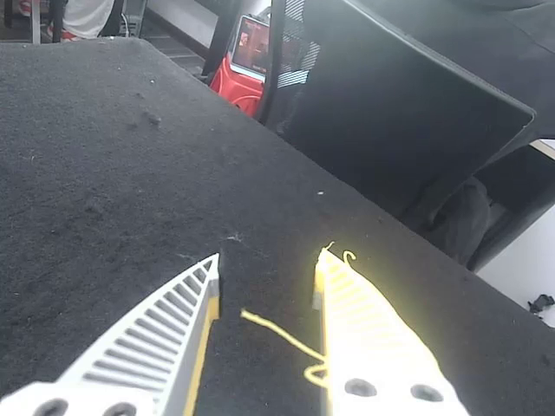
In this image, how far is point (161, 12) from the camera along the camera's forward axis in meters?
2.332

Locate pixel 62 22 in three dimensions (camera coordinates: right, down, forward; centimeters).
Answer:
(-76.5, -67.9, 147.1)

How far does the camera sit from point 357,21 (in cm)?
53.4

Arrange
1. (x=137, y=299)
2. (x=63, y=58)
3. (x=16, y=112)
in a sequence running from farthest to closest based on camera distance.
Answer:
(x=63, y=58), (x=16, y=112), (x=137, y=299)

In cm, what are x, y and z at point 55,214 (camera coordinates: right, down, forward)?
(-15.9, 0.8, 29.7)

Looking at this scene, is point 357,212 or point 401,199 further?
point 401,199

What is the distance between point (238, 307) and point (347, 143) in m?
0.430

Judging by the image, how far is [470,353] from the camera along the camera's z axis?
0.357 meters

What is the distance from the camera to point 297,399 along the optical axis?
10.18 inches

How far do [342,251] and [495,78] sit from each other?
0.341m

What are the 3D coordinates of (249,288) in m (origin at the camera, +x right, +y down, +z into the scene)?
(-0.014, 0.067, 0.314)

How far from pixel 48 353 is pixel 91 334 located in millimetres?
25

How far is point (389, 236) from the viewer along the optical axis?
1.485 ft

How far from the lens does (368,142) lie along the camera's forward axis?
2.079ft

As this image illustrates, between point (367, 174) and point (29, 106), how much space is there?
49.6 cm

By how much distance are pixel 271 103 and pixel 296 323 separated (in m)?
0.598

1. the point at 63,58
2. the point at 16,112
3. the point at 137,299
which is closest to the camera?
the point at 137,299

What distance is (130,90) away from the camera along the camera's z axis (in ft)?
1.564

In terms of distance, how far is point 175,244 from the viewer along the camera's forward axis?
319mm

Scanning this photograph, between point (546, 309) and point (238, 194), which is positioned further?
point (546, 309)

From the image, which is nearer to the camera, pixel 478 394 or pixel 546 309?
pixel 478 394

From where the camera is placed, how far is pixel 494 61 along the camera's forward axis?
20.40 inches

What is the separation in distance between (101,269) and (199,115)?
271mm
